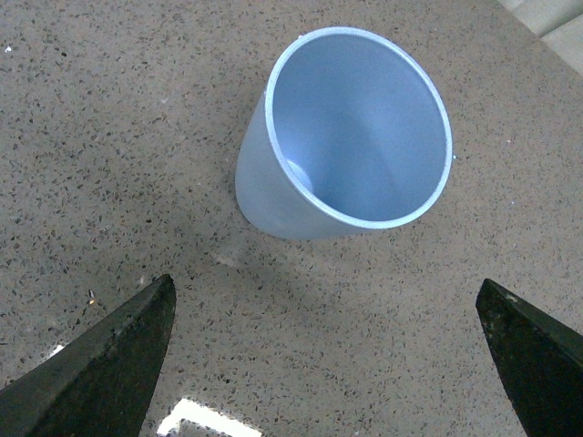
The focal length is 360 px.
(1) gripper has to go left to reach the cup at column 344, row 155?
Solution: nope
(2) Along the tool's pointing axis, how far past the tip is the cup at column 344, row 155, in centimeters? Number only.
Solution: 11.8
